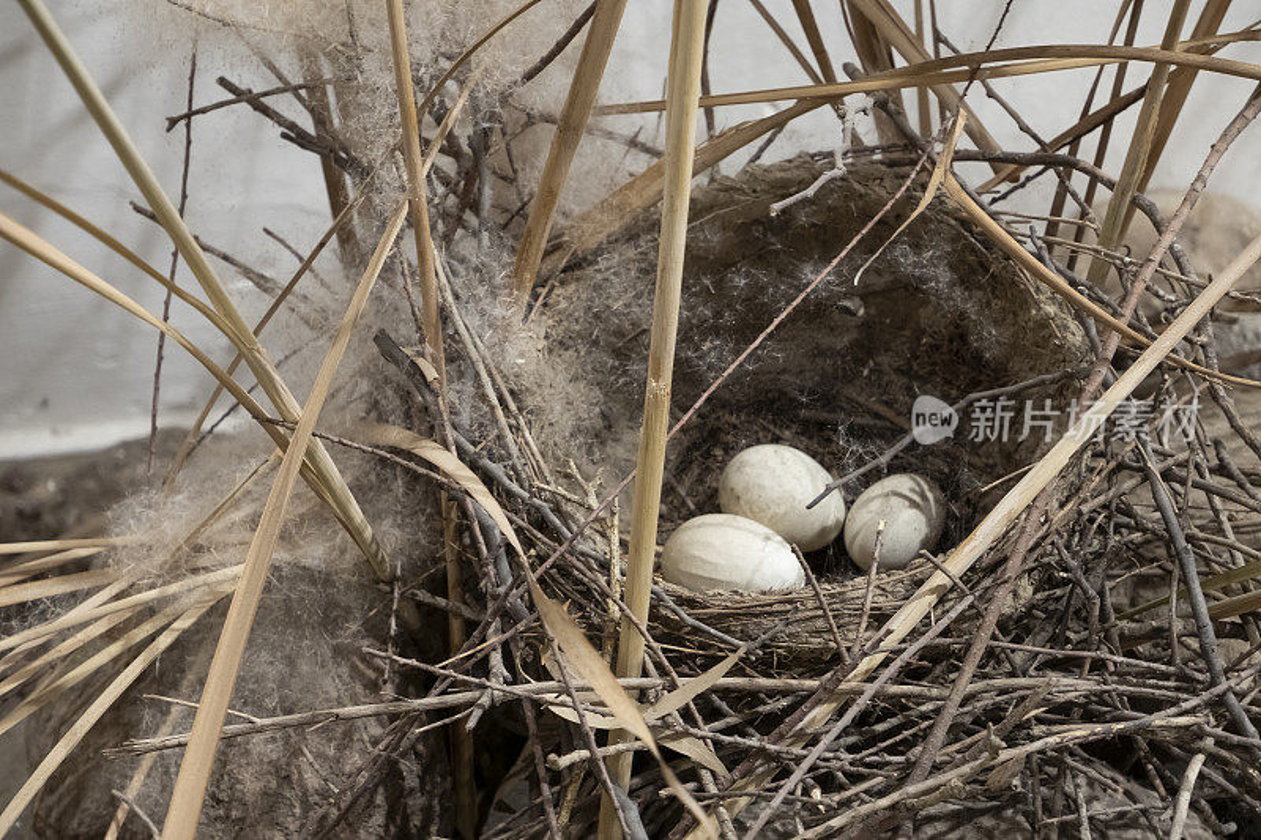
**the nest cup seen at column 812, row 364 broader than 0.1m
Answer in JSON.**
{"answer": true}

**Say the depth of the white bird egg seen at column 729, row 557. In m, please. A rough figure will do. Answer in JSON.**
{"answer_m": 0.49}

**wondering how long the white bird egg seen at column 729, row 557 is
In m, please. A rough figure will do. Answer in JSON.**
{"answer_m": 0.05}

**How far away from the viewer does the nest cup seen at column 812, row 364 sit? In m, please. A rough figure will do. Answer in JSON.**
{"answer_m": 0.60}

